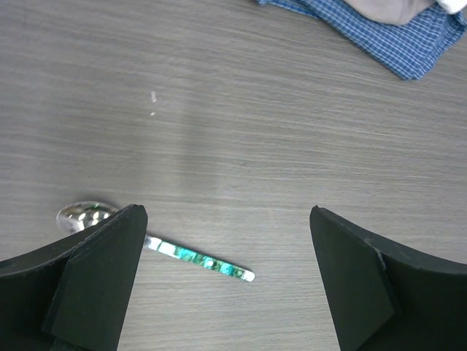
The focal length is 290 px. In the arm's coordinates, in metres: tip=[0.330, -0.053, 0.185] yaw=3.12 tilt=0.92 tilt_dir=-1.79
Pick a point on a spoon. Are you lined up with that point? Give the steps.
Spoon: pixel (78, 216)
Spot straight below the gripper: (190, 195)
Gap right in the image ≈ -0.108 m
Gap up in the image ≈ -0.016 m
Image right, in the arm's axes = (cos(yaw), sin(yaw)) = (cos(3.12), sin(3.12)) = (-1.000, 0.022)
Image up, in the arm's axes = (-sin(yaw), cos(yaw)) = (-0.022, -1.000)
Move = gap right · image right + gap up · image up = -0.108 · (-1.000, 0.022) + (-0.016) · (-0.022, -1.000) = (0.108, 0.014) m
Target = tip + move = (0.330, -0.053) + (0.108, 0.014) = (0.438, -0.039) m
Length of the move = √(0.108² + 0.014²) = 0.109 m
Lined up (within 0.02 m)? 0.109 ≥ 0.02, so no
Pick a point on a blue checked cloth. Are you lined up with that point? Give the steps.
Blue checked cloth: pixel (409, 49)
Spot straight below the gripper: (190, 195)
Gap right in the image ≈ 0.266 m
Gap up in the image ≈ 0.180 m
Image right, in the arm's axes = (cos(yaw), sin(yaw)) = (cos(3.12), sin(3.12)) = (-1.000, 0.022)
Image up, in the arm's axes = (-sin(yaw), cos(yaw)) = (-0.022, -1.000)
Move = gap right · image right + gap up · image up = 0.266 · (-1.000, 0.022) + 0.180 · (-0.022, -1.000) = (-0.270, -0.174) m
Target = tip + move = (0.330, -0.053) + (-0.270, -0.174) = (0.060, -0.227) m
Length of the move = √((-0.270)² + (-0.174)²) = 0.321 m
Lined up (within 0.02 m)? 0.321 ≥ 0.02, so no
